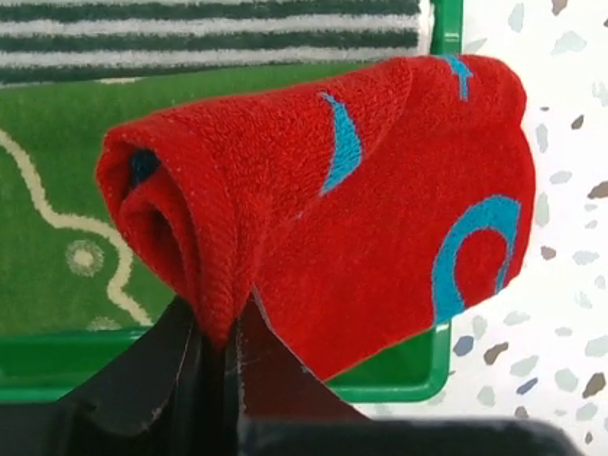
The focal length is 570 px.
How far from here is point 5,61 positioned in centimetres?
27.9

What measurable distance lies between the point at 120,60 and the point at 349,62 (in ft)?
0.393

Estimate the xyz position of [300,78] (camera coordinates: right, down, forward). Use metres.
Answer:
(-0.002, -0.074, 0.275)

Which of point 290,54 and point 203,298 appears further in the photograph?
point 290,54

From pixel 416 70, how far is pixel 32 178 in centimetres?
19.7

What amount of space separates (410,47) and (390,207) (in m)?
0.113

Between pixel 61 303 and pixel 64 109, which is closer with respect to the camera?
pixel 64 109

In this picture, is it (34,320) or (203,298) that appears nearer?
(203,298)

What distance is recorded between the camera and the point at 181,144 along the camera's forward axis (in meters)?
0.113

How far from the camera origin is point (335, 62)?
289mm

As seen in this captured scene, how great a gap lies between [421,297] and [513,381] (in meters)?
0.197

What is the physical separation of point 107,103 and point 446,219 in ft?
0.559

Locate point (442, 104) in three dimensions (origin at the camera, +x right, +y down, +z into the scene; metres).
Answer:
(0.054, -0.049, 0.224)

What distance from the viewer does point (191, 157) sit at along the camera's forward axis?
0.112 meters

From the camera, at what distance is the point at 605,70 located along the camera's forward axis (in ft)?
1.183

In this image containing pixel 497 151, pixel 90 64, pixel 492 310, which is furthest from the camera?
pixel 492 310

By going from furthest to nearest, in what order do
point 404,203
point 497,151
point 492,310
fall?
point 492,310 > point 497,151 > point 404,203

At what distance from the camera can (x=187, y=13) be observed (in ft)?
0.940

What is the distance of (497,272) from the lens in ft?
0.885

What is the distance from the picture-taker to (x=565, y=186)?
1.230 ft

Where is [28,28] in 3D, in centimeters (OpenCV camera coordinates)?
(-14.4, -10.5, 27.7)

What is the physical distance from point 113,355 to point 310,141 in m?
0.249

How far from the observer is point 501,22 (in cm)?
34.8
